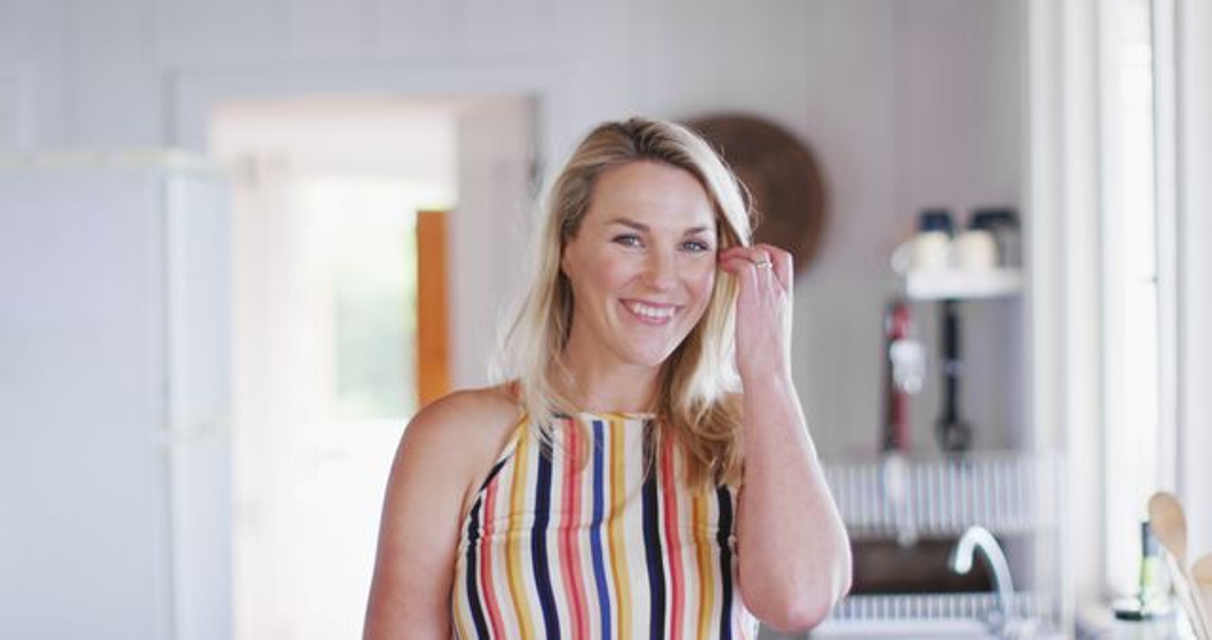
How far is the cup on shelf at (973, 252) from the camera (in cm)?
356.1
